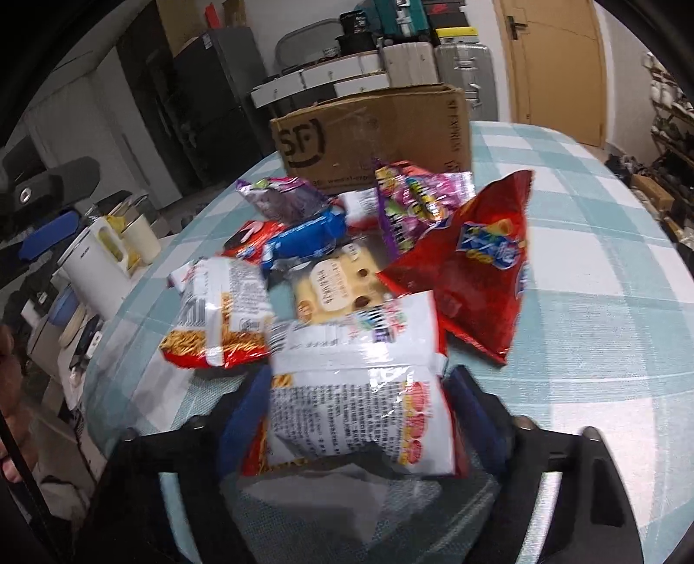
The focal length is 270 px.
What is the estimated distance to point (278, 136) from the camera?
25.3 centimetres

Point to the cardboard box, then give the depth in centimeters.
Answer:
(378,130), 22.8 centimeters

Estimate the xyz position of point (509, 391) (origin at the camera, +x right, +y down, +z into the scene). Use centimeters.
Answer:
(7.9, 4.8, 12.0)

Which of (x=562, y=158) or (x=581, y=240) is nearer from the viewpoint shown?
(x=581, y=240)

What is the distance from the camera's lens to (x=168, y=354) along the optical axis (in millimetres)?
132

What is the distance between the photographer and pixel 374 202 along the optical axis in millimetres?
228

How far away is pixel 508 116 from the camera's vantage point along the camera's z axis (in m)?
1.829

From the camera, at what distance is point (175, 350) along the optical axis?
0.437ft

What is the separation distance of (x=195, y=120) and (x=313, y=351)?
296.8 cm

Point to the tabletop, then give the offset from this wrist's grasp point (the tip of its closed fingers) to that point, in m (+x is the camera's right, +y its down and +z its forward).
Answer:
[586, 304], offset (0.157, -0.034, 0.007)

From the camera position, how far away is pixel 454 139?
21.6 centimetres

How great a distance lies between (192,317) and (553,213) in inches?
12.59

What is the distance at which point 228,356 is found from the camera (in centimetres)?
15.0

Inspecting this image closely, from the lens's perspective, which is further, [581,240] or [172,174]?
[172,174]

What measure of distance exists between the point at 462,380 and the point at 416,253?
8.0 centimetres

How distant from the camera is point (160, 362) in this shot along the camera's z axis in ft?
0.647

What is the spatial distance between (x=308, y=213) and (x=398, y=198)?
0.364 feet

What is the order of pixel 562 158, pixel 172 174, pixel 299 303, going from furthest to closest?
pixel 172 174 > pixel 562 158 > pixel 299 303

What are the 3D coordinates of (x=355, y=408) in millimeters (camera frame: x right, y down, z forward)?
(-2, 40, 94)
